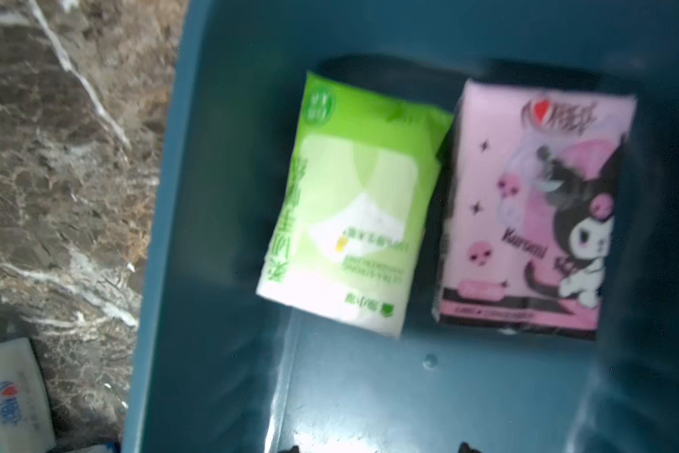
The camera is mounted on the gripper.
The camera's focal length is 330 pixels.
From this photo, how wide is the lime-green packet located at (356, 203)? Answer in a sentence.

The lime-green packet located at (356, 203) is roughly 4.7 cm across.

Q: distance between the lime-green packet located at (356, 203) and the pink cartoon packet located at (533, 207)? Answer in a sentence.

Measured point to point, the lime-green packet located at (356, 203) and the pink cartoon packet located at (533, 207) are 5.5 cm apart.

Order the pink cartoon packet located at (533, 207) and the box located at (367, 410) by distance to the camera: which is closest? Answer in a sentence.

Comparing how far the pink cartoon packet located at (533, 207) and the box located at (367, 410) are from the camera, the nearer is the pink cartoon packet.

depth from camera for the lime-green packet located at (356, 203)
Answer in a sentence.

The distance from the camera to the lime-green packet located at (356, 203) is 10.6 cm.

